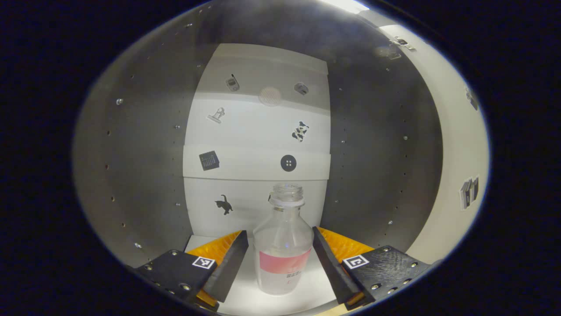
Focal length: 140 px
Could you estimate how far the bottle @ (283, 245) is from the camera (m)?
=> Approx. 0.101 meters.
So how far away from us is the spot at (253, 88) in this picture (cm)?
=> Approx. 30.4 centimeters.
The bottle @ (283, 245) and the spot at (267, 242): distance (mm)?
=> Approx. 15 millimeters.
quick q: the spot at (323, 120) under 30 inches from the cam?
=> Yes.
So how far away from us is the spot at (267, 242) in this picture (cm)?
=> Approx. 10.4 centimeters.
